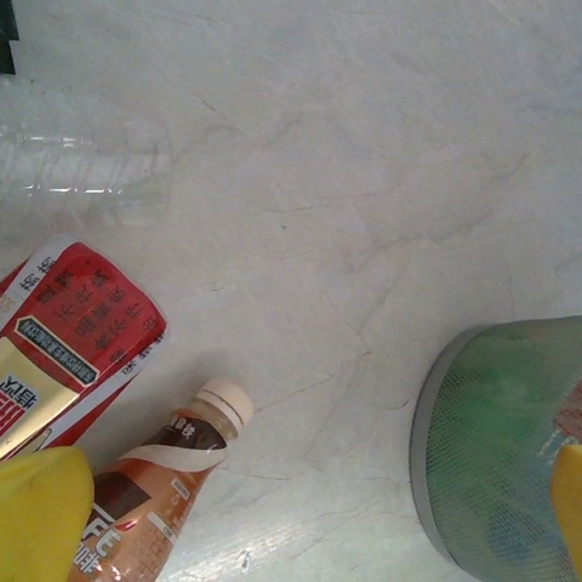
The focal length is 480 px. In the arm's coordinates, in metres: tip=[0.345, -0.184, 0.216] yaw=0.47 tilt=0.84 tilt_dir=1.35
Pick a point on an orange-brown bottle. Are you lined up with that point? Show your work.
Orange-brown bottle: at (147, 491)
Where the gripper would land if it went straight down: (105, 407)
Offset right in the image ≈ 0.011 m
Offset up in the image ≈ -0.035 m
Image right, in the arm's axes = (cos(yaw), sin(yaw)) = (cos(0.47), sin(0.47)) = (0.892, 0.453)
Image up, in the arm's axes = (-sin(yaw), cos(yaw)) = (-0.453, 0.892)
Move = offset right × image right + offset up × image up = 0.011 × (0.892, 0.453) + (-0.035) × (-0.453, 0.892) = (0.026, -0.026) m
New position = tip + move = (0.345, -0.184) + (0.026, -0.026) = (0.371, -0.210) m
Length of the move = √(0.026² + (-0.026)²) = 0.037 m
Lined up (within 0.02 m)? 0.037 ≥ 0.02, so no
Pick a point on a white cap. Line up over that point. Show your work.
White cap: at (222, 393)
Where the gripper would land if it went straight down: (105, 407)
Offset right in the image ≈ 0.056 m
Offset up in the image ≈ 0.006 m
Image right, in the arm's axes = (cos(yaw), sin(yaw)) = (cos(0.47), sin(0.47)) = (0.892, 0.453)
Image up, in the arm's axes = (-sin(yaw), cos(yaw)) = (-0.453, 0.892)
Move = offset right × image right + offset up × image up = 0.056 × (0.892, 0.453) + 0.006 × (-0.453, 0.892) = (0.047, 0.031) m
New position = tip + move = (0.345, -0.184) + (0.047, 0.031) = (0.392, -0.153) m
Length of the move = √(0.047² + 0.031²) = 0.056 m
Lined up to begin with (within 0.02 m)? 0.056 ≥ 0.02, so no
